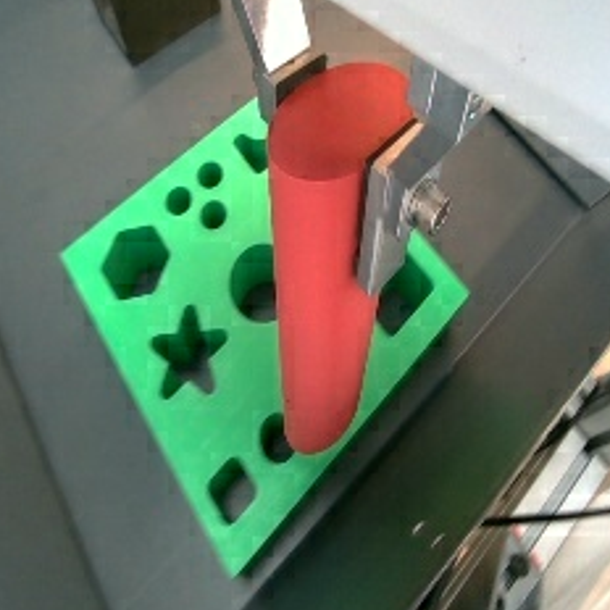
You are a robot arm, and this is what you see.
Euclidean the spot at (361, 606)–the spot at (277, 88) (inches)	7
3D distance between the spot at (35, 377) and the spot at (253, 190) (inches)	9
nearer the camera, the spot at (253, 190) or the spot at (285, 600)	spot at (285, 600)
estimated depth of the spot at (101, 274) (inches)	13
distance camera to the spot at (35, 377) (inches)	13
